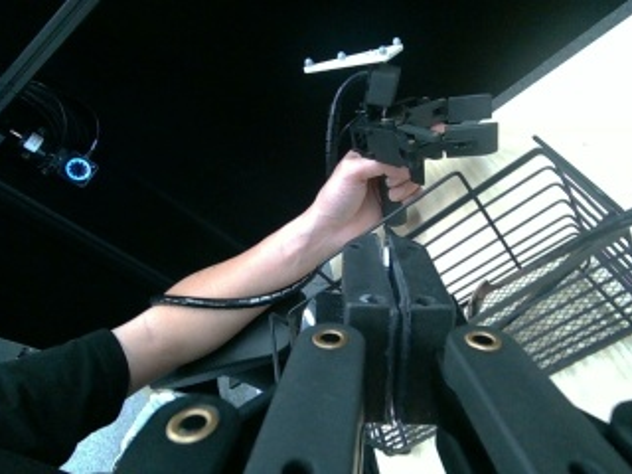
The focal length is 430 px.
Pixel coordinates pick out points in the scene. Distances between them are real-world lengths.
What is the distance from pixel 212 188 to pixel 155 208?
0.180 m

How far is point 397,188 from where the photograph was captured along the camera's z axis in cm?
39.8

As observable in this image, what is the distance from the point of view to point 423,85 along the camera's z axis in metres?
1.096

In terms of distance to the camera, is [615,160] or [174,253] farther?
[174,253]

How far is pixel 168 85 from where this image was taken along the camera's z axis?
1.049 meters

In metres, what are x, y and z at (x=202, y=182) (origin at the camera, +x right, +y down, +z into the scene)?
(-0.331, -0.159, 1.276)

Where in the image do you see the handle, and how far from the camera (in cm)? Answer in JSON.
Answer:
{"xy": [601, 230], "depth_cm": 19.6}

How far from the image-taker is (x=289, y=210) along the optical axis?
1383mm

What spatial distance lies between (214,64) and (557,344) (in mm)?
955

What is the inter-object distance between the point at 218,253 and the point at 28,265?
510 millimetres

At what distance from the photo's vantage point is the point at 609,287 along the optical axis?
0.300 m

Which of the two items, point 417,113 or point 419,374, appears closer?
point 419,374

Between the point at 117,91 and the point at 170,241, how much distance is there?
0.452m

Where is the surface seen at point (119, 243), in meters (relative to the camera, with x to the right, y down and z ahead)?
(-0.530, 0.019, 1.187)

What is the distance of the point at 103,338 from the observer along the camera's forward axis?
0.474m

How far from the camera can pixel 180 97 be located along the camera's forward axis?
1074mm

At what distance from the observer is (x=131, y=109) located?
1.084 m

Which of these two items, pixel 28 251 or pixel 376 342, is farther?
pixel 28 251
